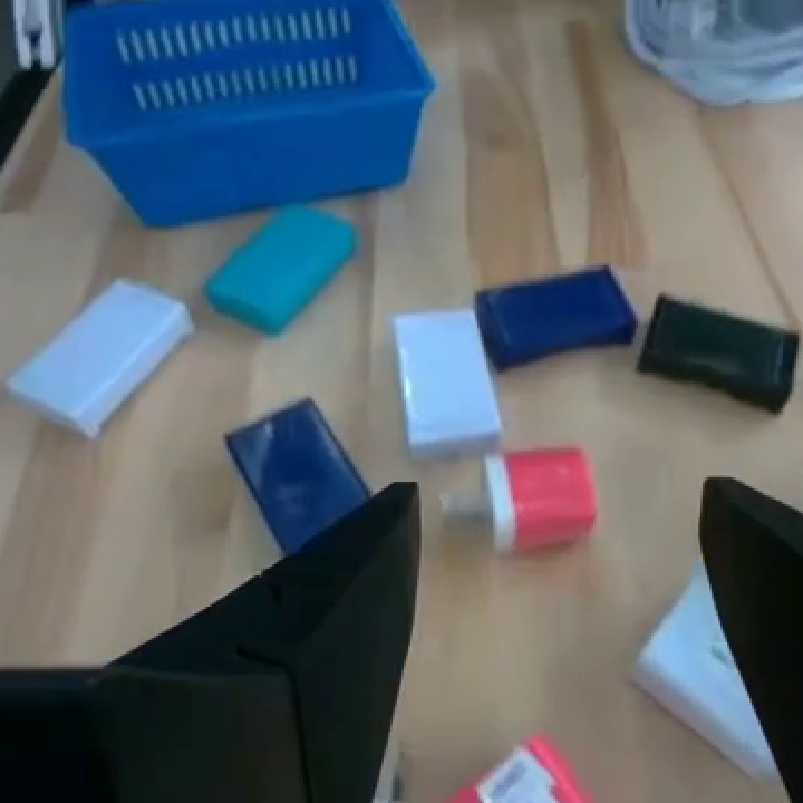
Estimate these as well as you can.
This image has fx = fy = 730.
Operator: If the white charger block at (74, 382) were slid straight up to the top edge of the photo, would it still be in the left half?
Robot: yes
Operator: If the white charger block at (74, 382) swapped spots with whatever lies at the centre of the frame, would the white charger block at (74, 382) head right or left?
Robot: right
